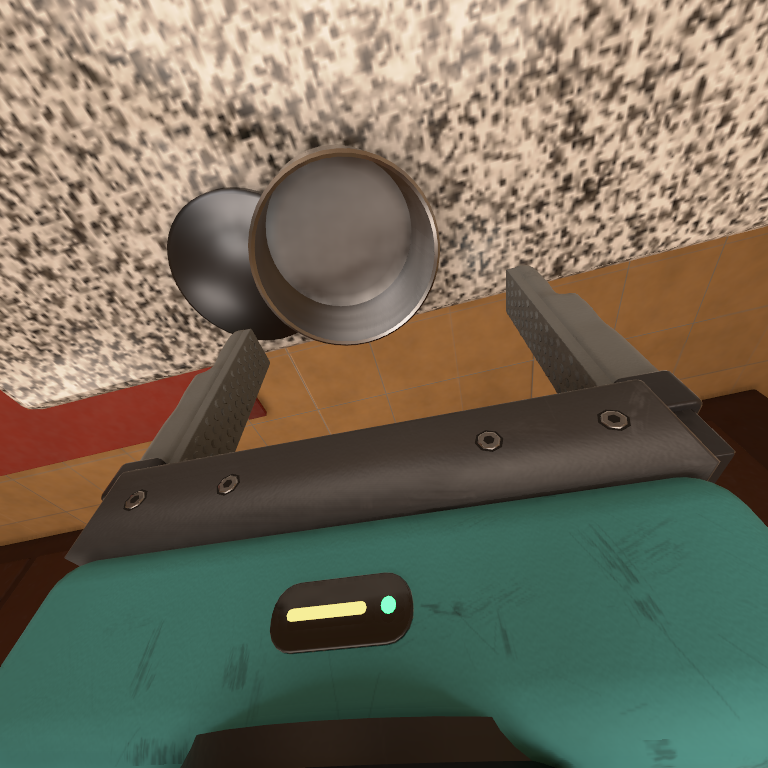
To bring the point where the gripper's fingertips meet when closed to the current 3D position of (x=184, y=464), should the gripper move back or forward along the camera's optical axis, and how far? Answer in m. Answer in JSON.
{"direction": "back", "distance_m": 0.076}

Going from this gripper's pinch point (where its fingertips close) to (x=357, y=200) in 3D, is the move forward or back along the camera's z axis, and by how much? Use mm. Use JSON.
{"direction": "forward", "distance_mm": 95}

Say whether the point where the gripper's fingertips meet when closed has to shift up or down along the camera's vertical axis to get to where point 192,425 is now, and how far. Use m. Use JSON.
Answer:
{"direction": "down", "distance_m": 0.042}

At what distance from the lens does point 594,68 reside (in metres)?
0.213

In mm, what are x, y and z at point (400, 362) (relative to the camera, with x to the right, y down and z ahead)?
(64, -83, 1303)

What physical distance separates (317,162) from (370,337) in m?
0.121

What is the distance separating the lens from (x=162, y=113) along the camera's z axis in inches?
8.38

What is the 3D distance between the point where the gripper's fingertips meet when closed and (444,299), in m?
0.174

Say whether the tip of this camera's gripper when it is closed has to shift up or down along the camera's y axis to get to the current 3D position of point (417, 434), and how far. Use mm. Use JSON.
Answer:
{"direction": "down", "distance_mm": 38}

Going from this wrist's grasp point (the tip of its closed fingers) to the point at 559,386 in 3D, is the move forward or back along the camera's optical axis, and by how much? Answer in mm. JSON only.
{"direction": "back", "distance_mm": 46}

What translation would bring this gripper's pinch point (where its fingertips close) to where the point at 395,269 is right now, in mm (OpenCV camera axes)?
(12, -66, 129)

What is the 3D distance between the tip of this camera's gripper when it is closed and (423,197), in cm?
9.2

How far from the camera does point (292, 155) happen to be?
231 millimetres

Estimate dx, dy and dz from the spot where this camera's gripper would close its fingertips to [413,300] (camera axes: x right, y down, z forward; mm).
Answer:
(24, -31, 89)

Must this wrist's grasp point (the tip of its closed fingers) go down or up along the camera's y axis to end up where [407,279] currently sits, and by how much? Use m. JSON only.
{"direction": "up", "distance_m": 0.052}

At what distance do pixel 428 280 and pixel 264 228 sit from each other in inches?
4.73

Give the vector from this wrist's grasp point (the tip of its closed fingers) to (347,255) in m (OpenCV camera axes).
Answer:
(-0.026, -0.073, 0.117)

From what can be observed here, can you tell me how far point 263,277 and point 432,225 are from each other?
11.0 centimetres

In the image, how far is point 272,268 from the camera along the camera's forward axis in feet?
0.807

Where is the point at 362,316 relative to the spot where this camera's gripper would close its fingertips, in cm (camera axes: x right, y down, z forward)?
(-1.4, -2.5, 12.0)
